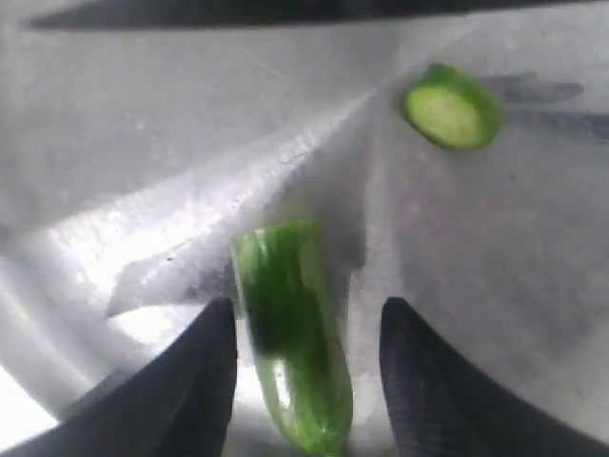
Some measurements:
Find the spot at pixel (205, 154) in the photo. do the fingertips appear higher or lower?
Lower.
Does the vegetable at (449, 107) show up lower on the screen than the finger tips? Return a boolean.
False.
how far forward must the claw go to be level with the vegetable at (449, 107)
Roughly 0.025 metres.
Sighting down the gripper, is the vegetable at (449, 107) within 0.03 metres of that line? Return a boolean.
False
